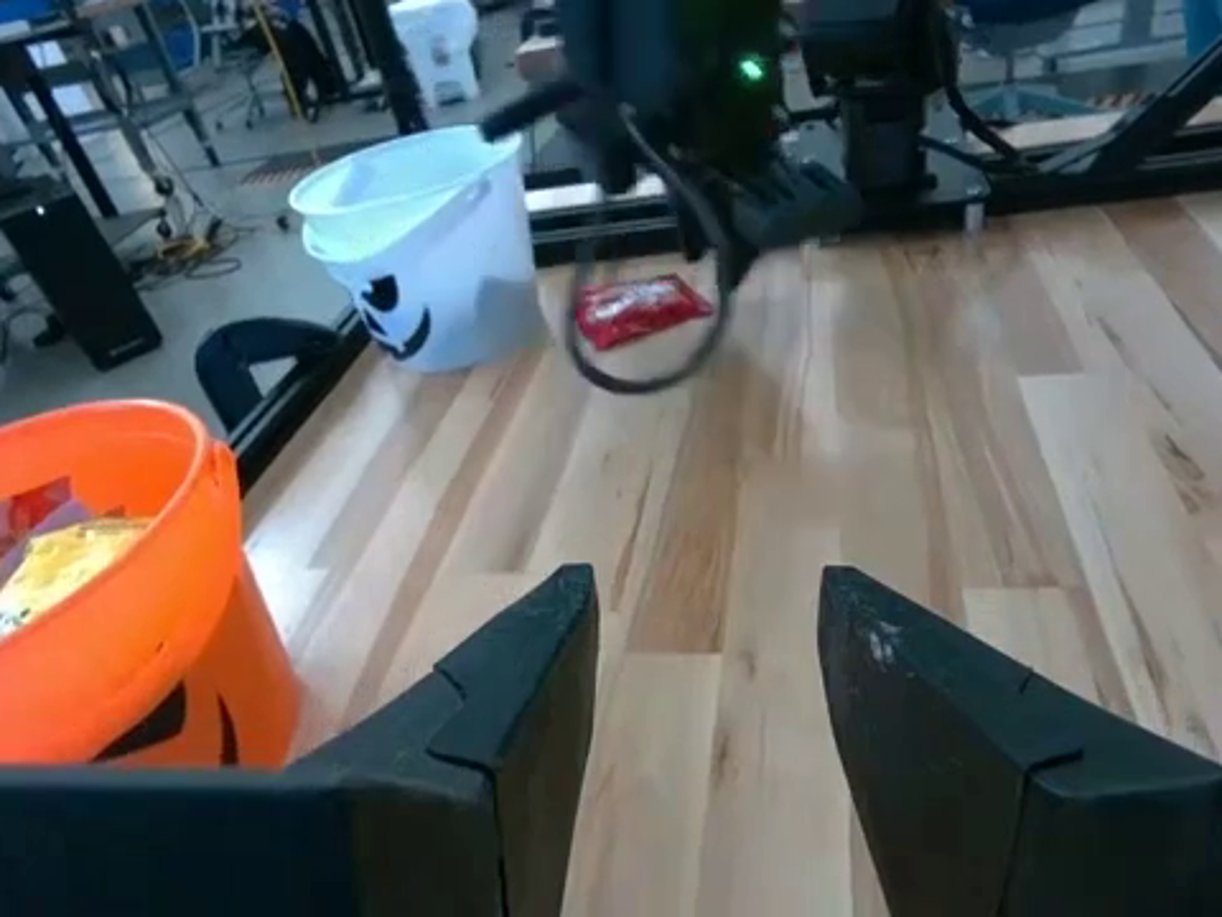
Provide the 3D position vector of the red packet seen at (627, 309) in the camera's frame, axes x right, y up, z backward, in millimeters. (-9, 100, -529)
